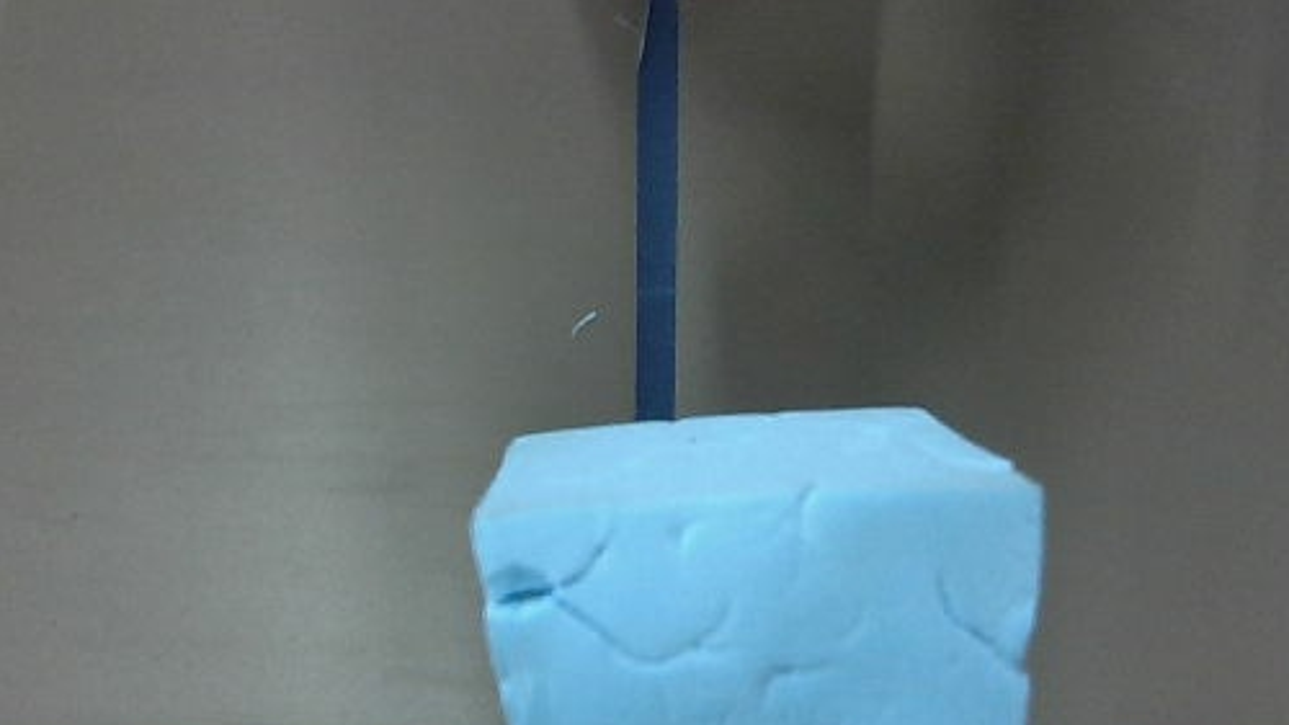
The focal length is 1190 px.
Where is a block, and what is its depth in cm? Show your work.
Location: (761, 617)
Edges: (503, 706), (1024, 706)
Span in pixels = 1024 - 503 = 521 px
Actual span ≈ 5.9 cm
Distance from the camera = focal length × actual span / span in pixels = 1190 × 5.9 / 521 = 13.5 cm
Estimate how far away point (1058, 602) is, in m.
0.322
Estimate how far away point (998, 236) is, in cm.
31.0
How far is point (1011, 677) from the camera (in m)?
0.133
